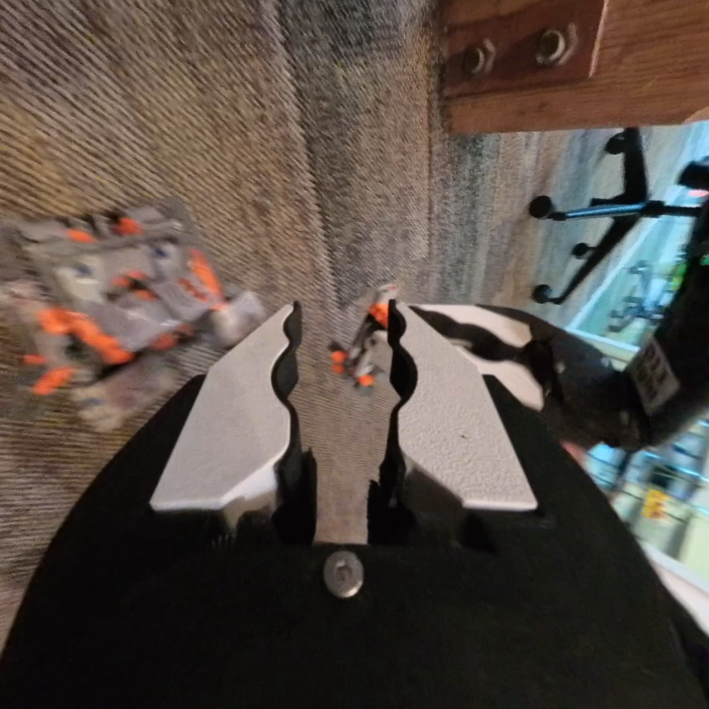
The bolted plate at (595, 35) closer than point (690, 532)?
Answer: Yes
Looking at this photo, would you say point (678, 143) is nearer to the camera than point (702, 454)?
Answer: Yes
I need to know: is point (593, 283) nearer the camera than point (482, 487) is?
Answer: No
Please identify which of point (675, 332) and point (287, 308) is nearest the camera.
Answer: Point (287, 308)
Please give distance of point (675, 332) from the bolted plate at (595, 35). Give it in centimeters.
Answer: 42.3 cm
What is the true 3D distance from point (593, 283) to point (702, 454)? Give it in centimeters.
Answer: 359.8 cm
